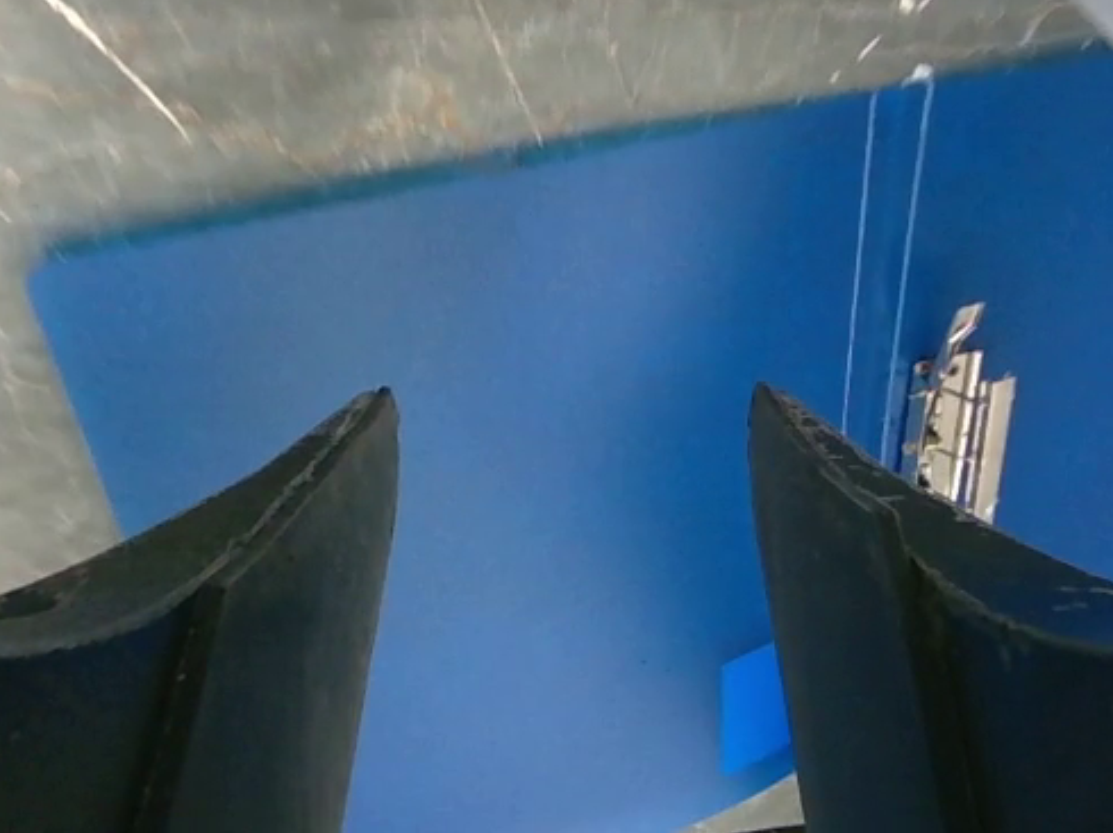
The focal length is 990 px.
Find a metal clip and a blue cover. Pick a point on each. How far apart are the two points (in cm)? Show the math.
Metal clip: pixel (955, 432), depth ≈ 36.0 cm
Blue cover: pixel (573, 291), depth ≈ 29.0 cm
Gap in the image plane ≈ 14.8 cm
Depth gap = 36.0 − 29.0 = 7.0 cm
Straight-line distance = √(gap in the image plane² + depth gap²) = √(14.8² + 7.0²) = 16.4 cm
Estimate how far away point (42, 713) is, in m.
0.05
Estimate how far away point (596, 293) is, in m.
0.29
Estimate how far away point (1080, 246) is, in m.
0.36
